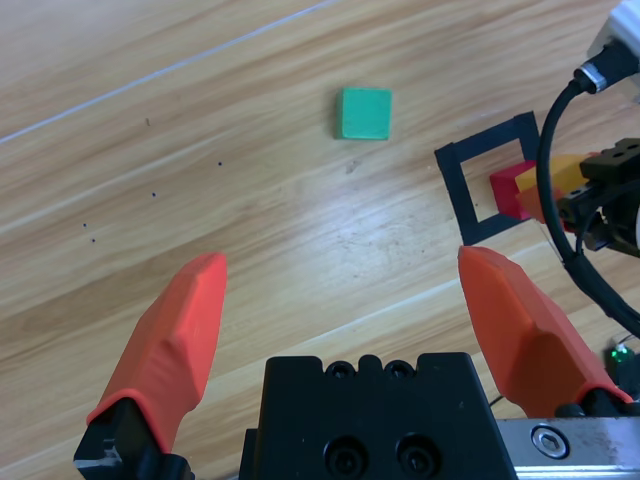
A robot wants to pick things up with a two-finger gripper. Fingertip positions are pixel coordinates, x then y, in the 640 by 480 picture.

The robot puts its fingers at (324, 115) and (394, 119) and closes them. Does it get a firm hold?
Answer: Yes

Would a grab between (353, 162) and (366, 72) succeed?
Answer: Yes

